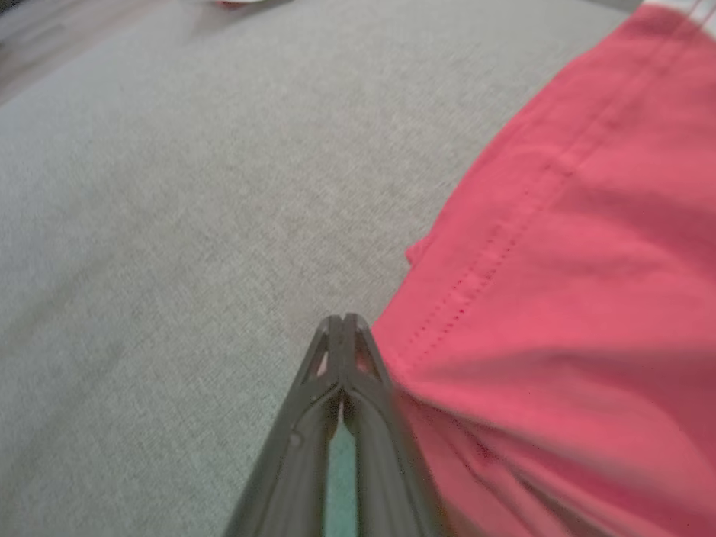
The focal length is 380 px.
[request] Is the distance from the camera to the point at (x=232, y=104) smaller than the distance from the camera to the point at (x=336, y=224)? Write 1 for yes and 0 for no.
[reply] 0
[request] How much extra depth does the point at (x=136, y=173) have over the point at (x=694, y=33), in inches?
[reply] 4.2 inches
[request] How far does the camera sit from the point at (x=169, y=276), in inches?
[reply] 6.7 inches
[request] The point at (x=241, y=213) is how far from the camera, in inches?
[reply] 7.2 inches
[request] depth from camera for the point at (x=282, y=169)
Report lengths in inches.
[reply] 7.7 inches
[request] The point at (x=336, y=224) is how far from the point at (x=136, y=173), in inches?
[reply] 5.4 inches
